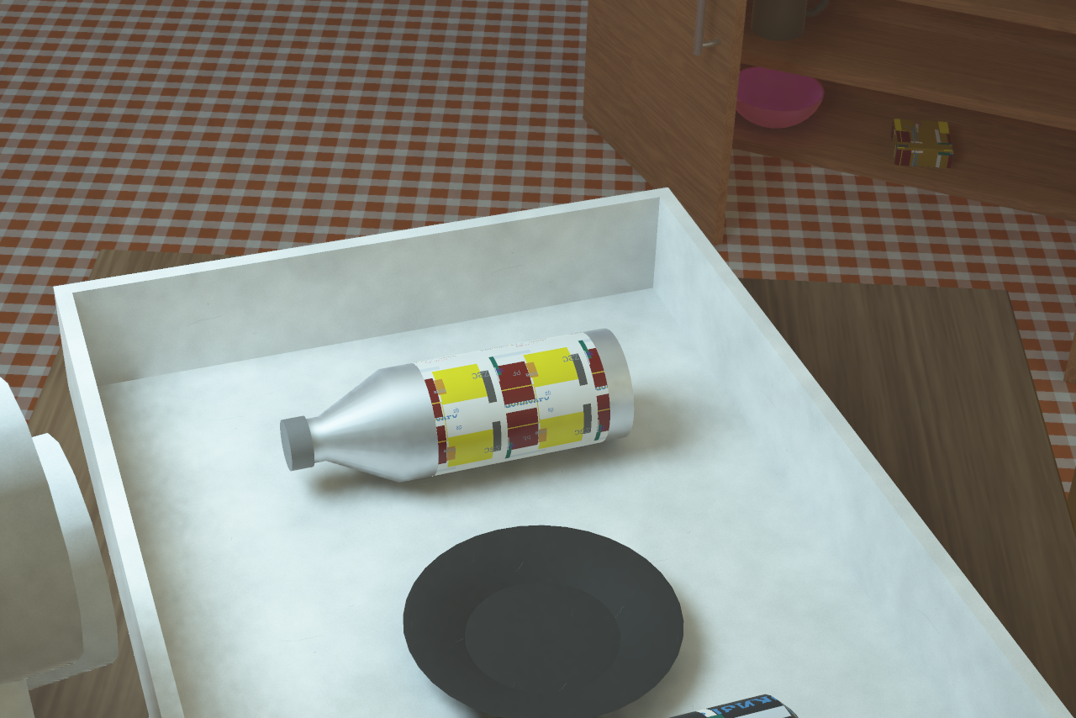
**Question:** What's the depth to the plate near <543, 623>?
[1] 18.3 inches [2] 39.9 inches
**Answer:** [2]

**Question:** which one is more distant the surface at <554, 67> or the surface at <243, 335>
[1] the surface at <243, 335> [2] the surface at <554, 67>
**Answer:** [2]

**Question:** The bottle near <472, 409> and the surface at <160, 703>: which one is nearer to the camera?
[1] the bottle near <472, 409> [2] the surface at <160, 703>
**Answer:** [2]

**Question:** If I drew a straight line from the bottle near <472, 409> to the plate near <543, 623>, how long would it be?
[1] 3.6 inches [2] 12.2 inches [3] 5.4 inches [4] 8.1 inches
**Answer:** [3]

**Question:** Range to the surface at <710, 419>?
[1] 9.8 inches [2] 21.3 inches [3] 4.6 inches [4] 46.0 inches
**Answer:** [4]

**Question:** Give me the depth of the surface at <198, 327>.
[1] 46.4 inches [2] 96.5 inches
**Answer:** [1]

